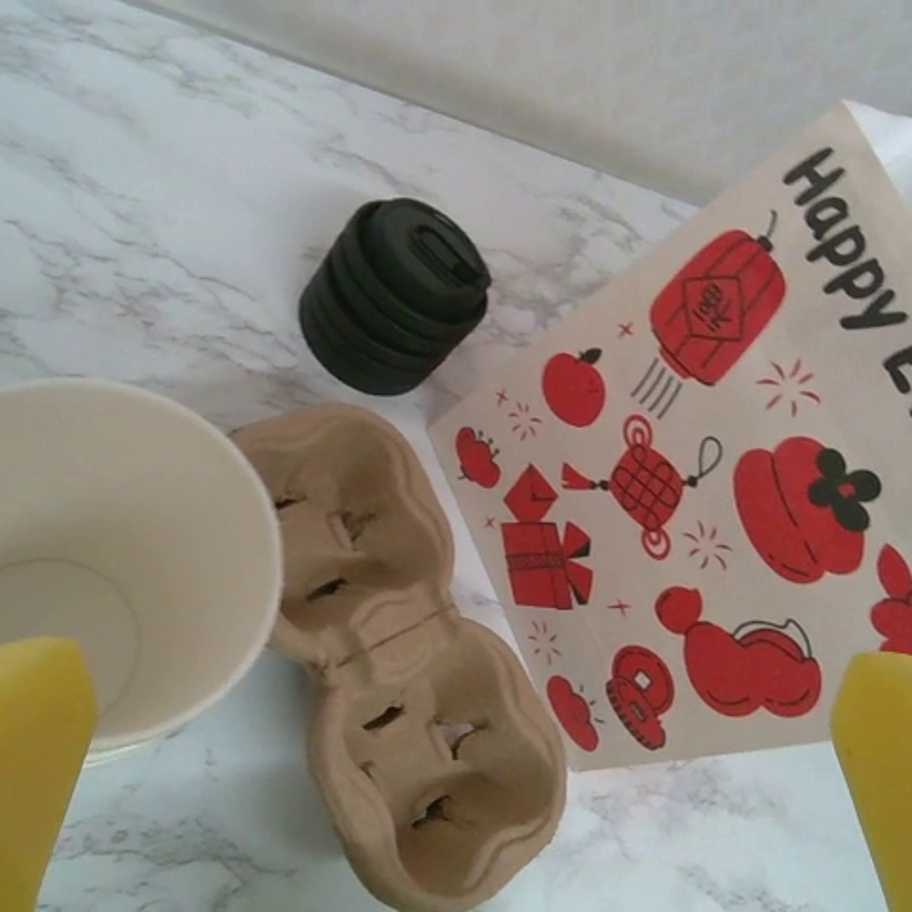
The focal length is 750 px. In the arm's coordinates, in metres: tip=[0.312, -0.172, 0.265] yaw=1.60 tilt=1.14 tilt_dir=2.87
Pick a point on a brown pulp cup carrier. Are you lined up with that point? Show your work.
Brown pulp cup carrier: pixel (436, 759)
Going straight down, the gripper lands at: (106, 811)
Offset right in the picture ≈ 0.134 m
Offset up in the picture ≈ 0.028 m
Picture right, in the arm's axes = (cos(yaw), sin(yaw)) = (cos(1.60), sin(1.60)) = (-0.029, 1.000)
Picture up, in the arm's axes = (-sin(yaw), cos(yaw)) = (-1.000, -0.029)
Move = offset right * picture right + offset up * picture up = 0.134 * (-0.029, 1.000) + 0.028 * (-1.000, -0.029) = (-0.032, 0.133) m
Target = tip + move = (0.312, -0.172) + (-0.032, 0.133) = (0.280, -0.039) m
Length of the move = sqrt((-0.032)^2 + 0.133^2) = 0.137 m
Lined up (within 0.02 m)? 0.137 >= 0.02, so no
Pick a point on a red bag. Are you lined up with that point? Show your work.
Red bag: pixel (719, 303)
Going straight down, the gripper lands at: (106, 811)
Offset right in the picture ≈ 0.149 m
Offset up in the picture ≈ 0.176 m
Picture right, in the arm's axes = (cos(yaw), sin(yaw)) = (cos(1.60), sin(1.60)) = (-0.029, 1.000)
Picture up, in the arm's axes = (-sin(yaw), cos(yaw)) = (-1.000, -0.029)
Move = offset right * picture right + offset up * picture up = 0.149 * (-0.029, 1.000) + 0.176 * (-1.000, -0.029) = (-0.180, 0.144) m
Target = tip + move = (0.312, -0.172) + (-0.180, 0.144) = (0.132, -0.028) m
Length of the move = sqrt((-0.180)^2 + 0.144^2) = 0.231 m
Lined up (within 0.02 m)? 0.231 >= 0.02, so no
